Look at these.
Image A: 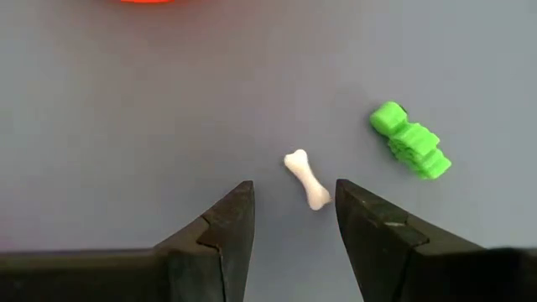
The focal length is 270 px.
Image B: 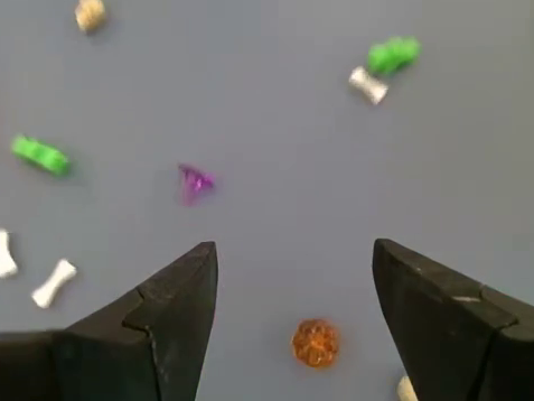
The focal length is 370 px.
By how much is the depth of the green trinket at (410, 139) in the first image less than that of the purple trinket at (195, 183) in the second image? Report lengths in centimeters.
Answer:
10.8 centimeters
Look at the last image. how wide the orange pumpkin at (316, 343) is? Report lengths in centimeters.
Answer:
2.3 centimeters
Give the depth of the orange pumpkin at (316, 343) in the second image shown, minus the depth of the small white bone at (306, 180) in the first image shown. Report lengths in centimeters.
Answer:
6.9 centimeters
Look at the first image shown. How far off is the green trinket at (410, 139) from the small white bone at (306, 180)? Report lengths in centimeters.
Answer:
4.2 centimeters
